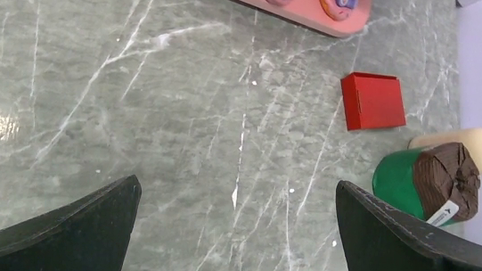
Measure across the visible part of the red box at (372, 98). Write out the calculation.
Real size ~ 8.4 cm
Edges: (370, 74), (376, 128)
Apparent size = sqrt((376 - 370)**2 + (128 - 74)**2) = 54 px
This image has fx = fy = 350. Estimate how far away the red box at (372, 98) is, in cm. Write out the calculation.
Depth = focal length * real size / apparent size = 350 * 8.4 / 54 = 54.4 cm
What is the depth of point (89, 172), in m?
0.303
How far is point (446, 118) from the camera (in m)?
0.747
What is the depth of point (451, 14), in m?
0.832
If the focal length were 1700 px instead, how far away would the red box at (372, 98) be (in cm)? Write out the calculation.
Depth = focal length * real size / apparent size = 1700 * 8.4 / 54 = 264.4 cm
